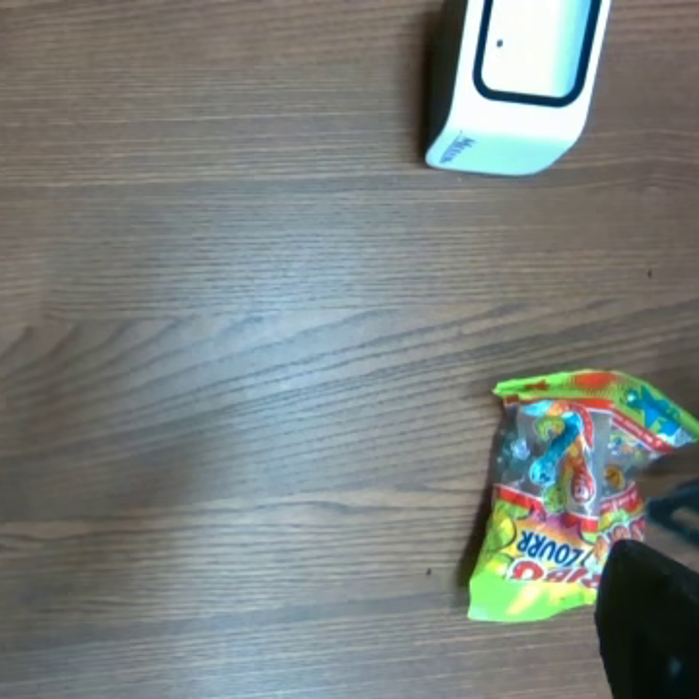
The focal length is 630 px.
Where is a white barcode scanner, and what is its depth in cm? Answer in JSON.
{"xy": [515, 51], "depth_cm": 37.6}
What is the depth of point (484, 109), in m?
0.382
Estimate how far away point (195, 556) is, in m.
0.407
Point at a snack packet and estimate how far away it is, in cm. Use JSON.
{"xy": [593, 426], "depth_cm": 41.0}
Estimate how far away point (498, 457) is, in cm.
43.5
